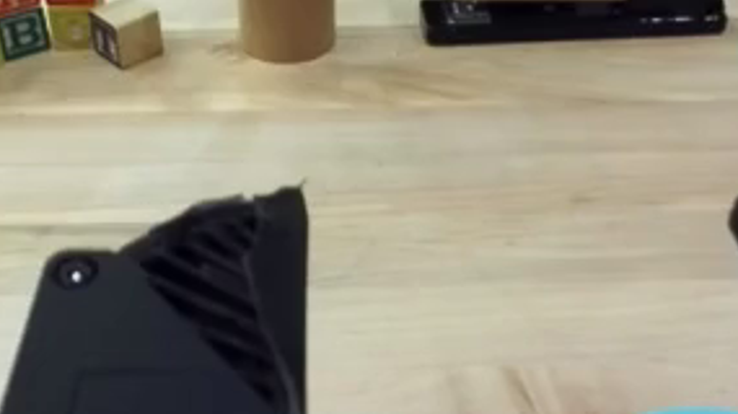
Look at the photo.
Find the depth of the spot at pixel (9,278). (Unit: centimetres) Around 41.2 centimetres.
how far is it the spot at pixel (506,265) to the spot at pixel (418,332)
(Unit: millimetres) Around 58 millimetres.
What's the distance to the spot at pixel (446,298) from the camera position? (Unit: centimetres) Around 41.0 centimetres.
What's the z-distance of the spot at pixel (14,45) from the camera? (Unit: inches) Around 21.5 inches.
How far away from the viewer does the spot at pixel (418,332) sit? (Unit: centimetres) Around 39.4 centimetres.
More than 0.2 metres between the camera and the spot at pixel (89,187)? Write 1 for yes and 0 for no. 1
